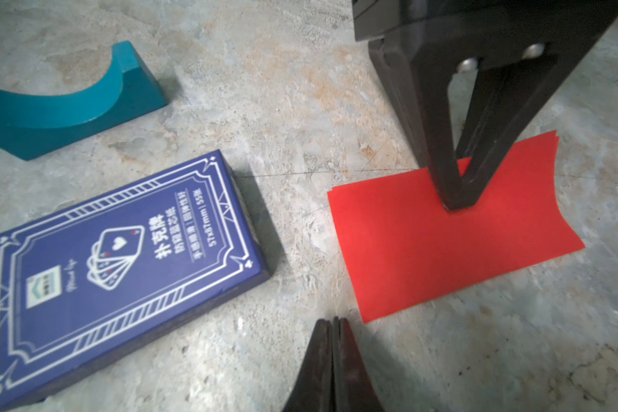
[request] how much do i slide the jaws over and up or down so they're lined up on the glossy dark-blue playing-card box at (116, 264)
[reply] I'd say 8.1 centimetres to the left and 3.0 centimetres up.
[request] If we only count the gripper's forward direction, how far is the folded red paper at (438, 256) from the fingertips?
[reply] Around 2.6 centimetres to go.
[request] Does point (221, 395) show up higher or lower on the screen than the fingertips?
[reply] In the photo, point (221, 395) appears lower than the fingertips.
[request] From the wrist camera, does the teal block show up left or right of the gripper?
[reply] Left, I think.
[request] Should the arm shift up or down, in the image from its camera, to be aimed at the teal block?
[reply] That's a move up.
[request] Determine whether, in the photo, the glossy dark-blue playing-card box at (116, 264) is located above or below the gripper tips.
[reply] The glossy dark-blue playing-card box at (116, 264) appears above the gripper tips in the photo.
